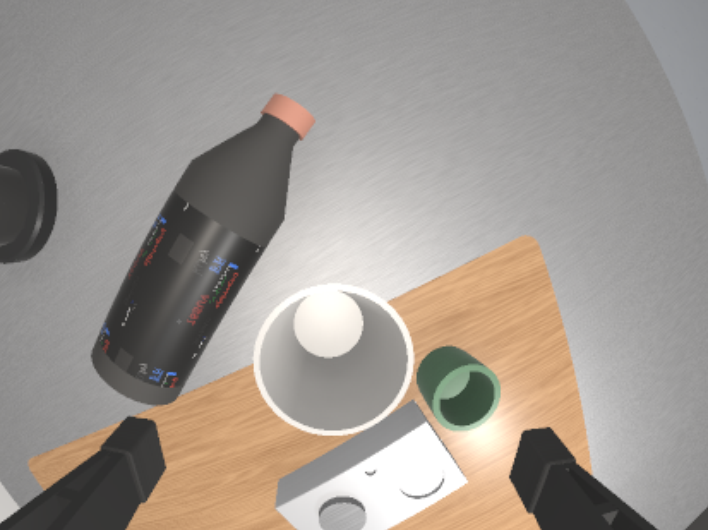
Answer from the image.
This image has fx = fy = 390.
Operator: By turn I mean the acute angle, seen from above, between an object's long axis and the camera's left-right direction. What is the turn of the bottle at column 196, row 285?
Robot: Roughly 56 degrees
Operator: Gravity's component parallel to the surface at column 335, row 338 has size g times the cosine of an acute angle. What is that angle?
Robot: Roughly 90 degrees
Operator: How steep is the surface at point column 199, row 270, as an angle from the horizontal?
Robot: Roughly 22 degrees
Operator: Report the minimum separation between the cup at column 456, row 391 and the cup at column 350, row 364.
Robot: Roughly 3.9 centimetres
